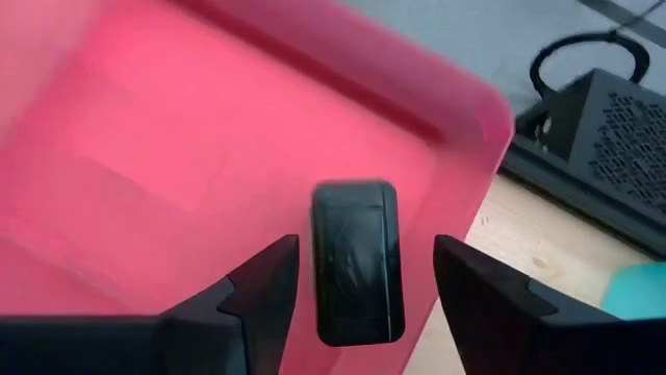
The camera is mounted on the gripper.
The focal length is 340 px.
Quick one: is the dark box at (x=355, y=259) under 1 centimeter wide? no
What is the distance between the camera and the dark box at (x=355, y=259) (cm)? ~11.5 centimeters
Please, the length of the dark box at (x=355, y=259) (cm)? ~5.4 centimeters
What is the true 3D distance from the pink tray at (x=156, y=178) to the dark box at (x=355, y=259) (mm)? ~143 millimeters
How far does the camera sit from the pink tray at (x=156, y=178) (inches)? ~7.8 inches
